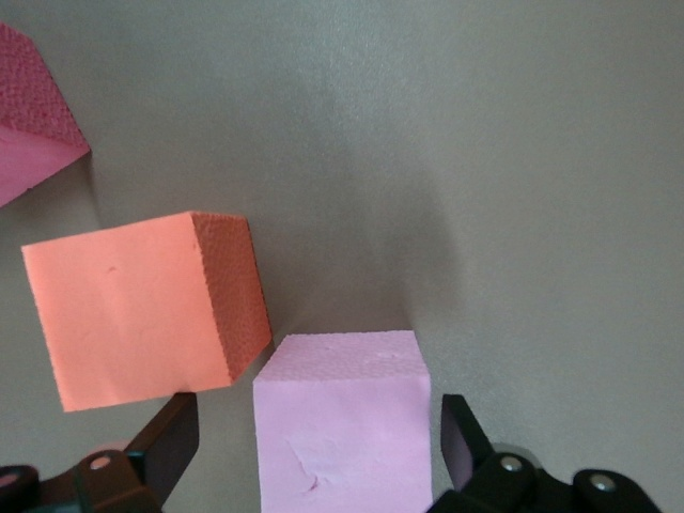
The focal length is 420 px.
Estimate how far from the lens the deeper pink block at 27,117 is.
=> About 0.164 m
How far is the orange block at 139,310 from me, looking through this camera?
=> About 0.138 m
The point at 283,124 and the point at 333,395: which of them is farther from the lens?
=> The point at 283,124
